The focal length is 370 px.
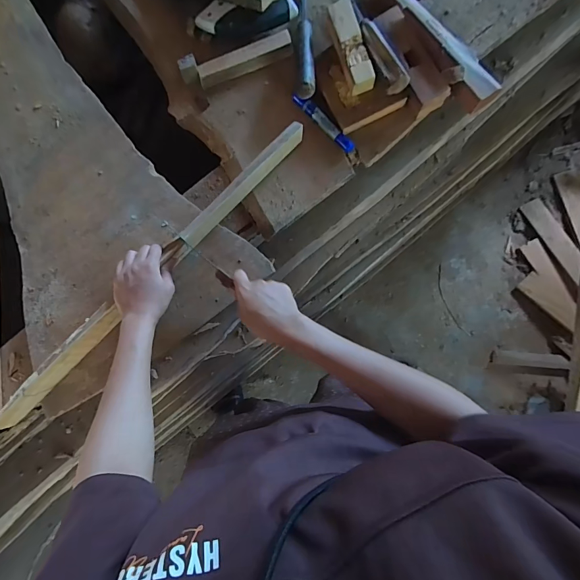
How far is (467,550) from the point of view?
0.611ft

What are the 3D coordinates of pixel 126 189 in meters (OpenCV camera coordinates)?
(-0.290, -0.174, 0.618)

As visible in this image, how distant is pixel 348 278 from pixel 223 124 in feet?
1.70

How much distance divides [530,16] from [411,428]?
701mm

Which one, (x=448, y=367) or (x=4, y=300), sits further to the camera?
(x=448, y=367)

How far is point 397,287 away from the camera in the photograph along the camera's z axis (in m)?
1.44

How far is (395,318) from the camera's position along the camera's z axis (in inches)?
56.74

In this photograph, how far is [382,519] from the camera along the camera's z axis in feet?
0.69

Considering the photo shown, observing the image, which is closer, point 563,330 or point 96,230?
point 96,230

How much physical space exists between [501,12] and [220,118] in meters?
0.49

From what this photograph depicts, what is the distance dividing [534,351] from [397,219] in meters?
0.86

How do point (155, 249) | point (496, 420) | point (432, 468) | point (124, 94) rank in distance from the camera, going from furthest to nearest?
1. point (124, 94)
2. point (155, 249)
3. point (496, 420)
4. point (432, 468)

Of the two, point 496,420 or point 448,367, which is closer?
point 496,420

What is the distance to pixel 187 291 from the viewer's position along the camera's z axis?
596 mm

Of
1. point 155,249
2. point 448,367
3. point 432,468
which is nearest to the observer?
point 432,468

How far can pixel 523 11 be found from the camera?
0.69 meters

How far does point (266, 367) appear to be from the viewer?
136.8cm

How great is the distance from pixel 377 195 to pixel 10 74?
2.425 feet

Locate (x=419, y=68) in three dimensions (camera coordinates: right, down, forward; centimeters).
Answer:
(18.5, -32.7, 60.4)

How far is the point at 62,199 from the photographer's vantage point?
2.026 feet

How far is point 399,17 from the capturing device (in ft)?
2.03

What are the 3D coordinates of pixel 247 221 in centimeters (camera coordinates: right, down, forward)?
(-8.1, -11.6, 63.7)

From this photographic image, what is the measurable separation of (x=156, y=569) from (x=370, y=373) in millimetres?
304
